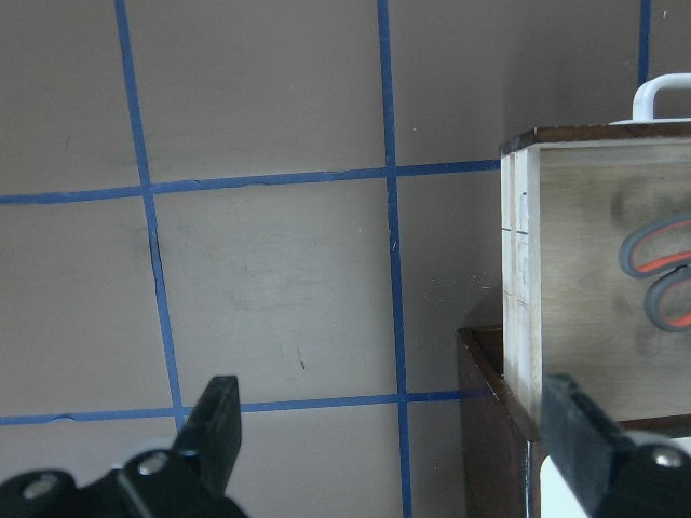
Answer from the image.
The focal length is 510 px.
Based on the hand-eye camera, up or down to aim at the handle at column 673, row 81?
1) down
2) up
2
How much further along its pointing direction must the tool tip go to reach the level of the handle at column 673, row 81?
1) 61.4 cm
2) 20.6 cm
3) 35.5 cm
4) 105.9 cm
2
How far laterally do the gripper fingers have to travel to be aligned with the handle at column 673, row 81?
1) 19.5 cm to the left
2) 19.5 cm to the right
2
